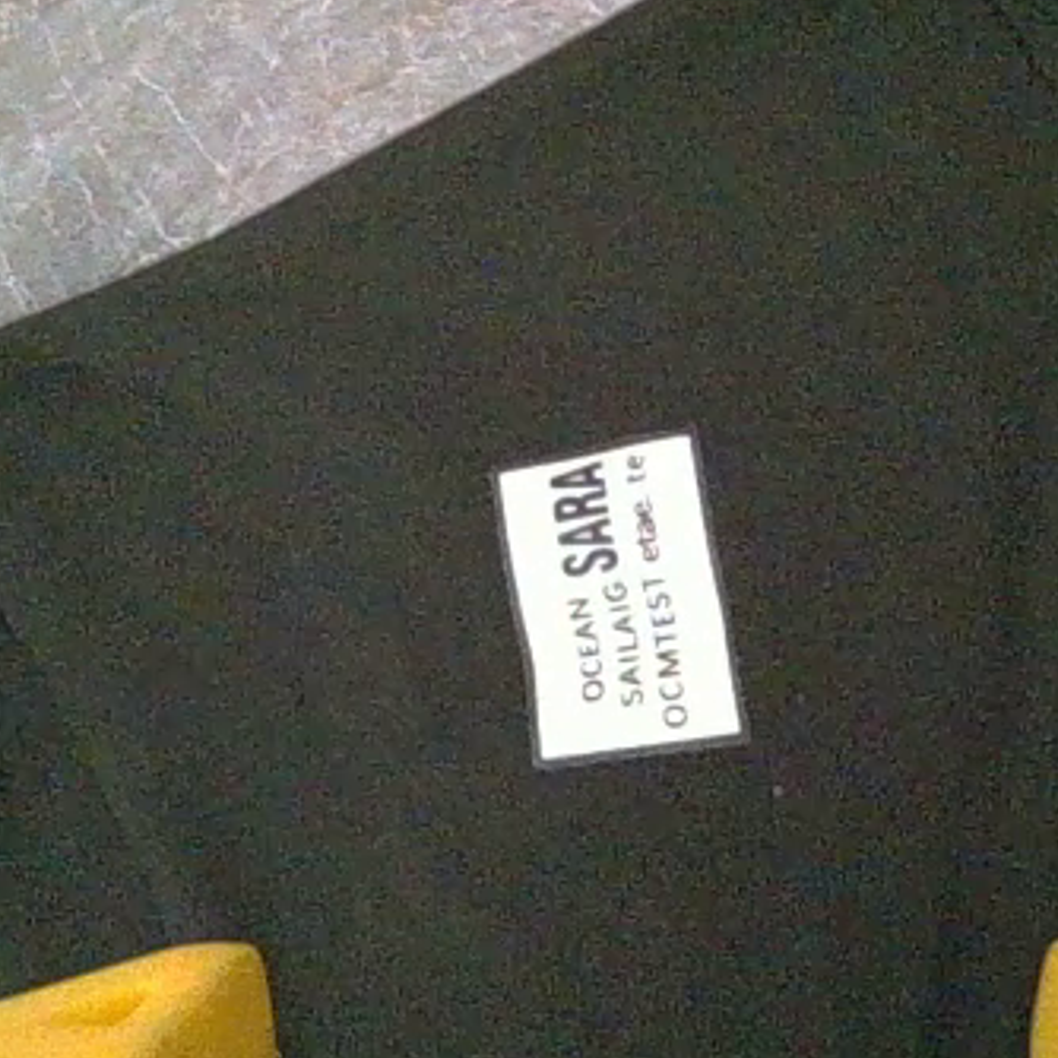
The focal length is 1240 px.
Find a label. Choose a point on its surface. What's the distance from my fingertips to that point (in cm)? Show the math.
Where the fingertips would meet: at (651, 1000), depth ≈ 9.3 cm
Label: at (619, 603), depth ≈ 19.3 cm
Forward = object depth − fingertip depth = 19.3 − 9.3 = 10.0 cm
Right of the fingertips ≈ -0.5 cm
Down from the fingertips ≈ -2.4 cm
Distance = √(forward² + right² + down²) = √(10.0² + (-0.5)² + (-2.4)²) = 10.3 cm
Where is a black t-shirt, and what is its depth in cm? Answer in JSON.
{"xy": [951, 422], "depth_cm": 17.7}
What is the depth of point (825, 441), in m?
0.18
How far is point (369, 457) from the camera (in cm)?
21.2
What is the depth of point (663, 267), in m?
0.20
